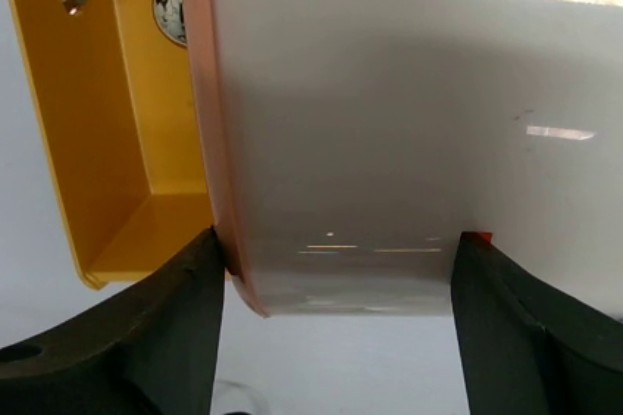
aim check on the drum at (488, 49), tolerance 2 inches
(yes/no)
No.
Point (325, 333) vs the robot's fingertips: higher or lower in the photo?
Lower.
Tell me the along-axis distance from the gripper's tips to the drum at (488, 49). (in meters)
About 0.007 meters.
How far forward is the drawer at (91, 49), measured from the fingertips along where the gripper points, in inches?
About 4.3 inches.
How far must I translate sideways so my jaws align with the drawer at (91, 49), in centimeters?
10.3 centimeters left.
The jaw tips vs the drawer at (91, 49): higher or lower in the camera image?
Lower.
